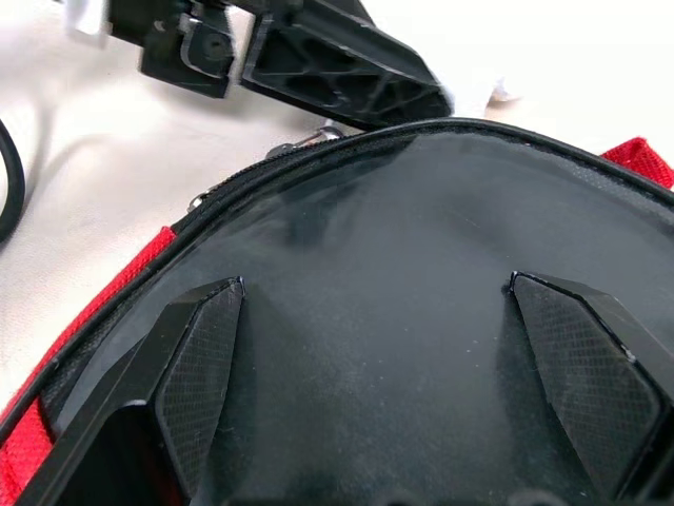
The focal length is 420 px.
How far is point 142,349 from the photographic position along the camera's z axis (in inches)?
2.64

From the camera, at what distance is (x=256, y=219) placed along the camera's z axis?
0.363ft

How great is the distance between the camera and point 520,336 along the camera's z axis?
0.318 ft

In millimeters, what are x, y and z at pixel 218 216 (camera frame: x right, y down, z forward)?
(-30, -10, 111)

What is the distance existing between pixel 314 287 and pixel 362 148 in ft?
0.145

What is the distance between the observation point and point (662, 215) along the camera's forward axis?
4.55 inches

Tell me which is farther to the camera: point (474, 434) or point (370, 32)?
point (370, 32)

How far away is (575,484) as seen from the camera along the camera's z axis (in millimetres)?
78

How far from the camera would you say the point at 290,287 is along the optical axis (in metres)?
0.104

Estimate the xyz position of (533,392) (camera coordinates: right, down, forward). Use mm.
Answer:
(44, 30, 89)

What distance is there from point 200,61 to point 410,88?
67 mm

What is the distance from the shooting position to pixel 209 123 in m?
0.175

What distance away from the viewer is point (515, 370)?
9.3cm

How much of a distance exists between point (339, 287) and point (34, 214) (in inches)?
5.26

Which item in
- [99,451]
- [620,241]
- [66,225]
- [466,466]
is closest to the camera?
[99,451]

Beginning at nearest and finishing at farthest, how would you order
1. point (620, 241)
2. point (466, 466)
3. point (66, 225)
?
point (466, 466)
point (620, 241)
point (66, 225)

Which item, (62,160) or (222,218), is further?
(62,160)

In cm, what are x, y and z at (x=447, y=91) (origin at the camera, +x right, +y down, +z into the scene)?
(3.9, -5.5, 14.1)

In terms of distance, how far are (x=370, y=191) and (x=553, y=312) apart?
0.055 metres

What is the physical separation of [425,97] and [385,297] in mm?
72

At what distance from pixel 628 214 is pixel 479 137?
47mm

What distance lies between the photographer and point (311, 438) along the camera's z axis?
0.284ft
